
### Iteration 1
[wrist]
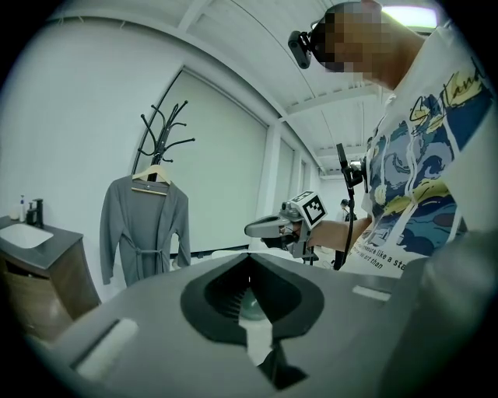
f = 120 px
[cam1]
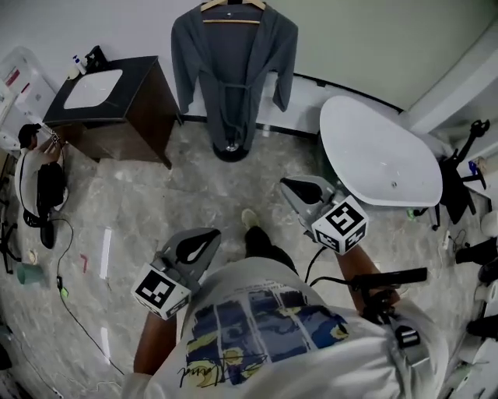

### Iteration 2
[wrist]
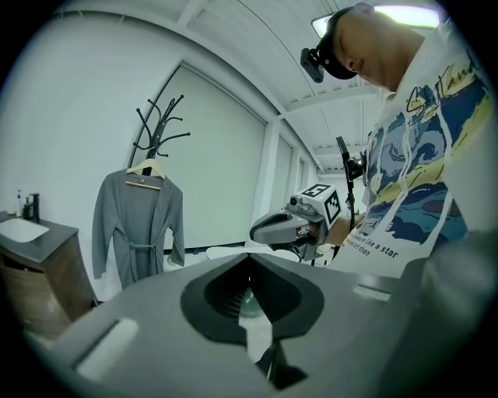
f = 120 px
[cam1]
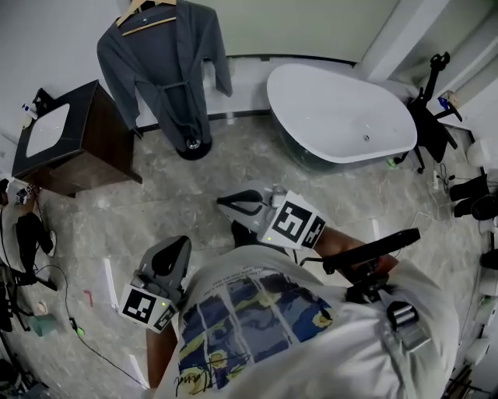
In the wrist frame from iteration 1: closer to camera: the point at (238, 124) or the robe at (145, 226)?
The robe at (145, 226) is closest.
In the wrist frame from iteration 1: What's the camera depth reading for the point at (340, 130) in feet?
5.5 ft or so.
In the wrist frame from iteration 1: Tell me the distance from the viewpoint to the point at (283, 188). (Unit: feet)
7.0 ft or so.
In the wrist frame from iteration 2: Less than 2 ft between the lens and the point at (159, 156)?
No.
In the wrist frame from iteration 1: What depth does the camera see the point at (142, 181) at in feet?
1.6 ft or so.
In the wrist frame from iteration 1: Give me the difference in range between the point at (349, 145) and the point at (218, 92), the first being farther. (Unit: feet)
It's 2.8 ft deeper.
